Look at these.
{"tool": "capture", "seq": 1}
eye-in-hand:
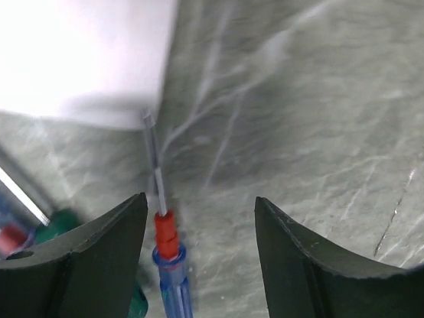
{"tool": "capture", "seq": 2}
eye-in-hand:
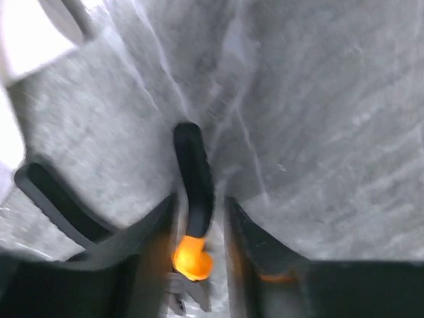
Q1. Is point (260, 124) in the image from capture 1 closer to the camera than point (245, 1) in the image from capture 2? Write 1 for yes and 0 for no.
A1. 0

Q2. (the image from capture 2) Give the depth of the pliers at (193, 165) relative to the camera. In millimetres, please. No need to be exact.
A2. 131 millimeters

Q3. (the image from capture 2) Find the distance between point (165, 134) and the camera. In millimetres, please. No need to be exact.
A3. 129 millimeters

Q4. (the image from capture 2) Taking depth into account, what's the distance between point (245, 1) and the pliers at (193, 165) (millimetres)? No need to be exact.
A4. 66 millimeters

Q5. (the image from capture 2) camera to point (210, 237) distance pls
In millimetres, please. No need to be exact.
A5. 168 millimeters

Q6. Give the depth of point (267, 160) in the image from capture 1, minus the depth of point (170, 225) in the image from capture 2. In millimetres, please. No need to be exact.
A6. 50 millimeters

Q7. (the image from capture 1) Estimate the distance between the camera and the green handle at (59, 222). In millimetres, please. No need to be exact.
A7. 153 millimeters

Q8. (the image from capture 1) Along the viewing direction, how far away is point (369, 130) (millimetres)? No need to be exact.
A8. 175 millimeters

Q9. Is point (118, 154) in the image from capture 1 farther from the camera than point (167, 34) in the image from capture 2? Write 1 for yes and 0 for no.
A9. 1

